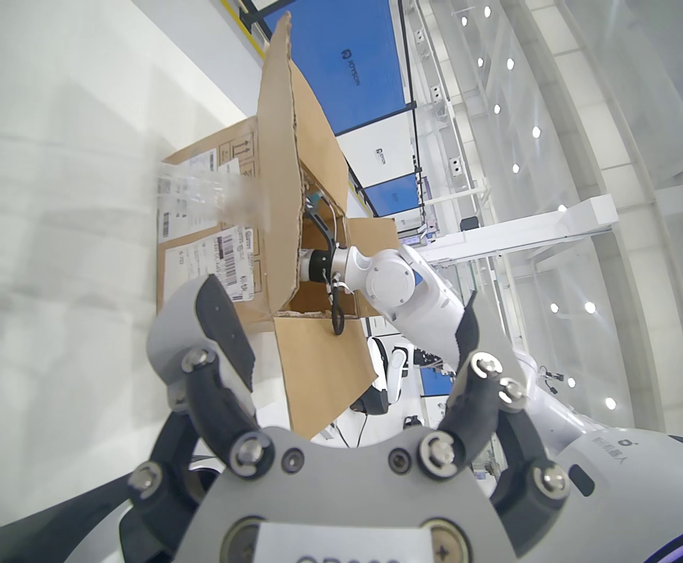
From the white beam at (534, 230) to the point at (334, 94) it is 411 cm.
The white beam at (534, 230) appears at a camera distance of 446 cm.
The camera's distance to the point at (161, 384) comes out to 27 cm.
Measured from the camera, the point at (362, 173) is 373 cm away.
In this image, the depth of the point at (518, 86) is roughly 461 cm.
